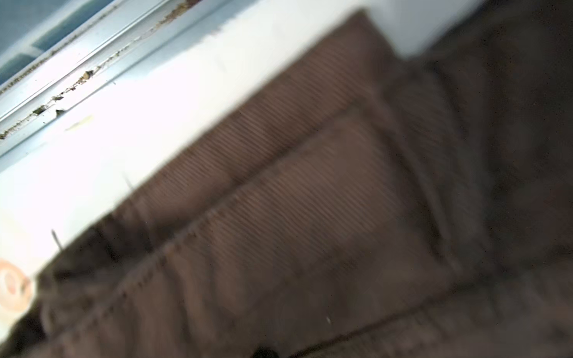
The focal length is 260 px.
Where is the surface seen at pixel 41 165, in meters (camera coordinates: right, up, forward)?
(-0.096, 0.005, 0.094)

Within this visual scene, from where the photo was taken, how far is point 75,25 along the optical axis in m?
0.13

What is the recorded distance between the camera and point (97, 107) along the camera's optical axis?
93mm

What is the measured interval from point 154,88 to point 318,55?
0.06 metres

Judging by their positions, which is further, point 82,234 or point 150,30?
point 150,30

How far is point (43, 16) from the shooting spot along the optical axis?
4.58 inches

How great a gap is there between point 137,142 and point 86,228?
0.132 ft

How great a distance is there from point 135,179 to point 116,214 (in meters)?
0.02

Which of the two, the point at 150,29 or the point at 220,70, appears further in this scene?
the point at 150,29

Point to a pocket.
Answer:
[323, 201]

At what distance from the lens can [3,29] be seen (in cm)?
11.1

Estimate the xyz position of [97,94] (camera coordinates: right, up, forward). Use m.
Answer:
(-0.070, 0.029, 0.093)

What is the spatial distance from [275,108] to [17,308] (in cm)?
13.8

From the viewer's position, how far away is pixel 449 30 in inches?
3.67

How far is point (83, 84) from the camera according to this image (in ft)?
0.46

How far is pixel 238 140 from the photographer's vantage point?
9.6cm

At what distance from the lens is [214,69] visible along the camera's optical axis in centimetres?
9.3
